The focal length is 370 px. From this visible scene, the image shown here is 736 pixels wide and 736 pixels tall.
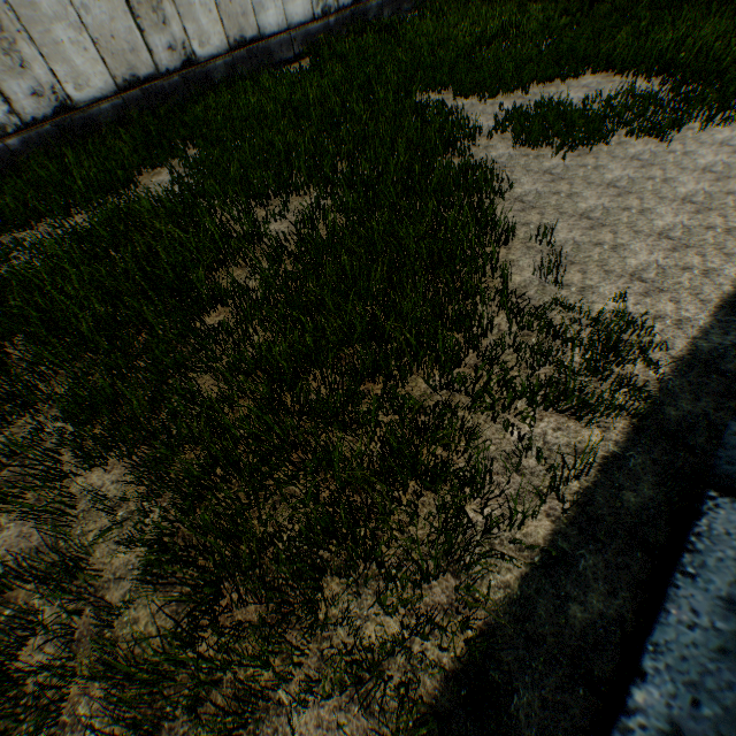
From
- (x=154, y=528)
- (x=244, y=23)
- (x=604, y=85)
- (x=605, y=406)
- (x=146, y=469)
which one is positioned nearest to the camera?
(x=154, y=528)

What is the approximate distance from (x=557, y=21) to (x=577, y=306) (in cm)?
1181

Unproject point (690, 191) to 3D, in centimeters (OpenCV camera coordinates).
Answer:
(470, -257, 537)

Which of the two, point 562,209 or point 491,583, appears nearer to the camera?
point 491,583

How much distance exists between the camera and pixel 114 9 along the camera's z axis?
9.09m

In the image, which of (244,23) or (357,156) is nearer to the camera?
(357,156)

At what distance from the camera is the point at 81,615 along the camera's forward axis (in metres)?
2.88

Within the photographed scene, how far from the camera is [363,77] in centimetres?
930

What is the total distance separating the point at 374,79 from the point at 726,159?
773 centimetres

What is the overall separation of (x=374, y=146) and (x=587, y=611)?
310 inches

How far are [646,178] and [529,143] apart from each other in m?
2.09

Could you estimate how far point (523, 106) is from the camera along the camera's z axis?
7.51 metres

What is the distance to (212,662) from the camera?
94.3 inches

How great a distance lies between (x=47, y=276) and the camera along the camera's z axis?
5.29 meters

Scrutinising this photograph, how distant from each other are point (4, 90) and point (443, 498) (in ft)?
41.9

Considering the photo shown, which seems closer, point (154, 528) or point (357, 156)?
point (154, 528)

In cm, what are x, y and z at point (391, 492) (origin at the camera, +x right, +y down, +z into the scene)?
(19, 101, 298)

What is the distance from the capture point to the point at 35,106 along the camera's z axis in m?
8.83

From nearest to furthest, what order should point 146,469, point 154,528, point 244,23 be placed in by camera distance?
point 154,528 → point 146,469 → point 244,23

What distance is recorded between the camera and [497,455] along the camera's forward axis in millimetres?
3289

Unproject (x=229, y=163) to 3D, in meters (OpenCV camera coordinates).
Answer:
(-2.81, -4.13, 7.45)

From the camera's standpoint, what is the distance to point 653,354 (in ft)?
12.3

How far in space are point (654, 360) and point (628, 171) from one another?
158 inches
